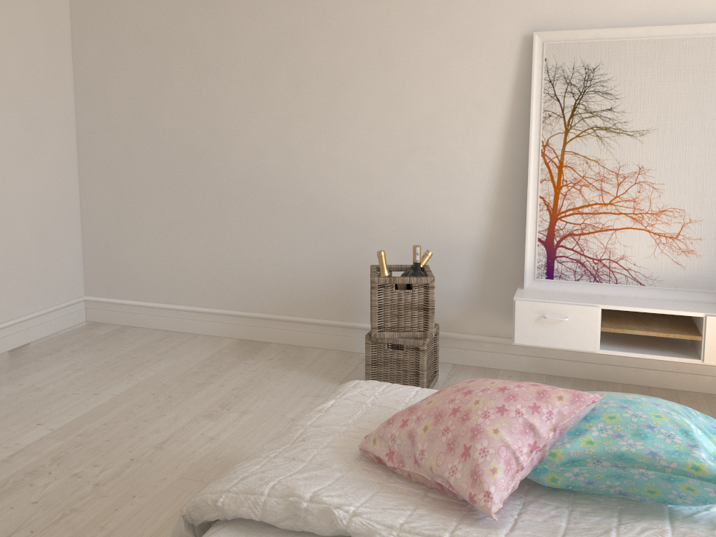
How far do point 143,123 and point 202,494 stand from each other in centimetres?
291

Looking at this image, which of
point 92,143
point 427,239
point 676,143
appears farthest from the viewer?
point 92,143

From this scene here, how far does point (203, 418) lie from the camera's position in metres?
2.75

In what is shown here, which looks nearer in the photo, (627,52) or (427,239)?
(627,52)

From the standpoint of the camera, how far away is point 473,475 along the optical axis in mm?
1155

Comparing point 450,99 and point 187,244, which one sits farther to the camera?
point 187,244

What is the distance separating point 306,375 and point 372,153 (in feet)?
3.73

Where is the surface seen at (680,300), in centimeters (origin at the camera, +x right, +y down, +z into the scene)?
(137, 13, 280)

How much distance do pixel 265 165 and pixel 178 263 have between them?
2.67 feet

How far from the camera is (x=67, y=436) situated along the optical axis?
2.60 metres

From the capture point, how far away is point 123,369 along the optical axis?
329cm

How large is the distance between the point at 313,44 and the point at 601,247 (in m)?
1.71

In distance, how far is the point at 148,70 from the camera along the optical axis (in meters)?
3.62

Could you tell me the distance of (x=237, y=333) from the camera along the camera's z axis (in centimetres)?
374

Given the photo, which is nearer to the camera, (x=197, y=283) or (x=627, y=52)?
(x=627, y=52)

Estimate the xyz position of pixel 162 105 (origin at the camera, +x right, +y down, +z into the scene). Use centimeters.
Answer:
(-110, -92, 363)

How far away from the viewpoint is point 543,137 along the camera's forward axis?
2926 millimetres

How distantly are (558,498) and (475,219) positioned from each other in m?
2.05

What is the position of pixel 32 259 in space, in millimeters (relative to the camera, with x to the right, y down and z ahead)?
(-1811, -53, 3658)

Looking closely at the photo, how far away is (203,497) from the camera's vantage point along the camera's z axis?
1.22 metres

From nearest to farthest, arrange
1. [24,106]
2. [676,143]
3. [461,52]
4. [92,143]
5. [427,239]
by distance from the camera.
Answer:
[676,143], [461,52], [427,239], [24,106], [92,143]

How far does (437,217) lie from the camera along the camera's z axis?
324 cm

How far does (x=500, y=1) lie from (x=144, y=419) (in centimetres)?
240
